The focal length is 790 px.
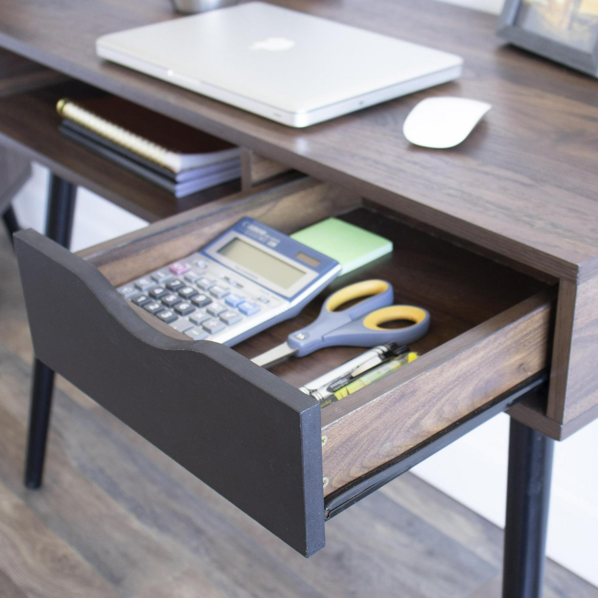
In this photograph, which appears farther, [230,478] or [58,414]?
[58,414]

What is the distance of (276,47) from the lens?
2.97ft

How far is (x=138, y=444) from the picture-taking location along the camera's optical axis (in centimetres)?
156

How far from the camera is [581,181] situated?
2.18 ft

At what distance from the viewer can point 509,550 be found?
2.78 feet

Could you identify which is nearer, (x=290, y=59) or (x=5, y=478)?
(x=290, y=59)

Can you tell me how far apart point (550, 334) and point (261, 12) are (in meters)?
0.64

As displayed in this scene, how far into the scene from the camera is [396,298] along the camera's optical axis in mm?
772

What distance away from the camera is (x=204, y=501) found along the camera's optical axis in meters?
1.42

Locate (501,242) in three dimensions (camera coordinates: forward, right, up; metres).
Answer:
(0.58, 0.15, 0.04)

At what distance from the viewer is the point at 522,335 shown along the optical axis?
2.02ft

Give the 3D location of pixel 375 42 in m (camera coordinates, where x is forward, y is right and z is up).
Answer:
(0.92, 0.09, 0.30)

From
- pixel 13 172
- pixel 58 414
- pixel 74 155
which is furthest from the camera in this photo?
pixel 13 172

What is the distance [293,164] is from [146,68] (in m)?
0.29

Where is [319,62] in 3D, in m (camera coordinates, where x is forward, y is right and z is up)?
(0.86, 0.02, 0.26)

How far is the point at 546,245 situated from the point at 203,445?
281 mm

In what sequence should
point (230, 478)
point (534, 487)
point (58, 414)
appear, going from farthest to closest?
point (58, 414) → point (534, 487) → point (230, 478)

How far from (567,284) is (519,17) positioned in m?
0.54

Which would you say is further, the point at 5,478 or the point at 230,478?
the point at 5,478

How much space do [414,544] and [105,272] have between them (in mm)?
844

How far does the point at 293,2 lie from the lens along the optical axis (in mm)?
1190

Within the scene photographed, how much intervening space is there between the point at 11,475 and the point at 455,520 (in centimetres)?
83

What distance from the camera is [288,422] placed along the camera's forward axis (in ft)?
1.52
